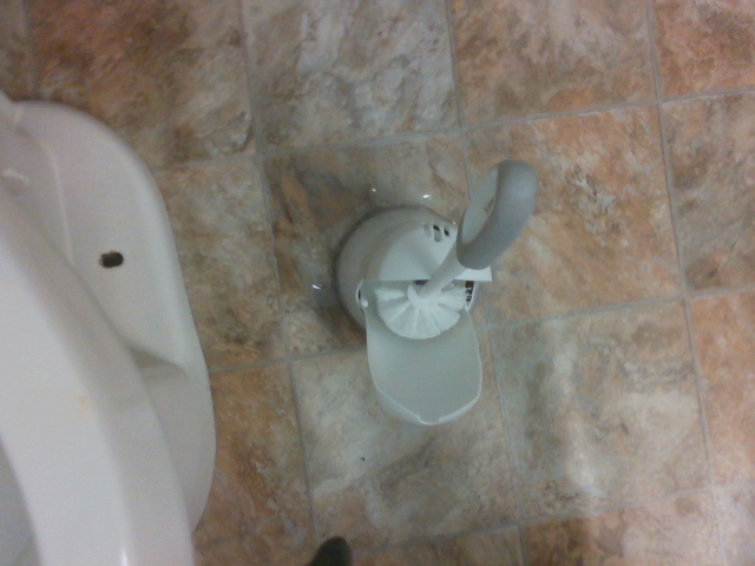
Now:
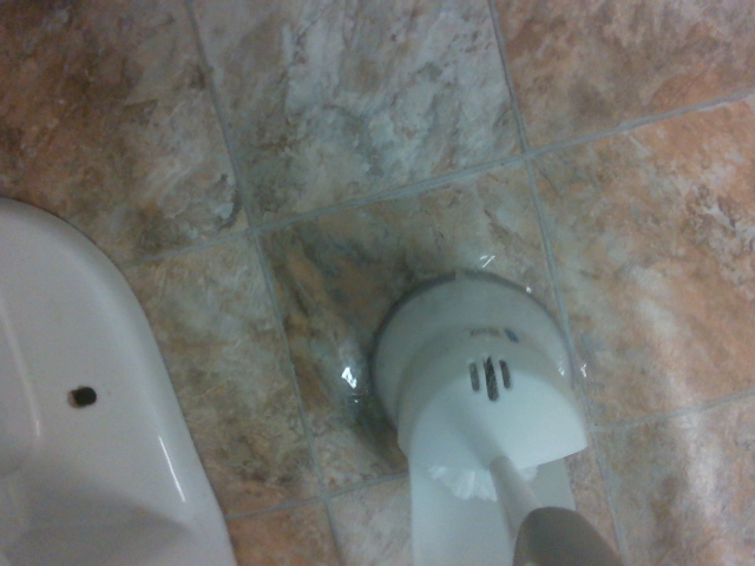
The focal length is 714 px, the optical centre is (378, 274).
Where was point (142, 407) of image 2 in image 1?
[156, 276]
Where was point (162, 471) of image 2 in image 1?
[165, 327]
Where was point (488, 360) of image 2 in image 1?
[435, 224]
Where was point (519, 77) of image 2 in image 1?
[462, 73]
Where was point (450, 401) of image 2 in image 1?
[408, 238]
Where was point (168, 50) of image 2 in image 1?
[217, 15]
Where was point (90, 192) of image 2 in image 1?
[140, 109]
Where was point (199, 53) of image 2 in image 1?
[240, 21]
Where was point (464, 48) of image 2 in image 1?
[427, 49]
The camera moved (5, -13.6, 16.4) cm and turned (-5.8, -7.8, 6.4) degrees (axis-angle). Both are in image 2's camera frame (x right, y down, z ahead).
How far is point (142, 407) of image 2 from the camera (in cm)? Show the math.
Match in image 1: (156, 276)
Lens distortion: small
Corrected for the turn = (156, 276) rotated by (5.8, 7.8, -6.4) degrees = (256, 223)
Shift in y = 223 - 407 = -184 px
Pixels from centre = 223 - 274 = -51 px
Depth = (focal length * move down - pixels from centre * move ahead) / shift = (714 * (-13.6) - (-51) * 16.4) / (-184) = (-9710.4 - (-836.4)) / (-184) = -8874 / (-184) = 48.2 cm
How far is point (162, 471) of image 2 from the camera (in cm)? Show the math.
Match in image 1: (165, 327)
Lens distortion: small
Corrected for the turn = (165, 327) rotated by (5.8, 7.8, -6.4) degrees = (271, 271)
Shift in y = 271 - 471 = -200 px
Pixels from centre = 271 - 274 = -3 px
Depth = (focal length * move down - pixels from centre * move ahead) / shift = (714 * (-13.6) - (-3) * 16.4) / (-200) = (-9710.4 - (-49.2)) / (-200) = -9661.2 / (-200) = 48.3 cm
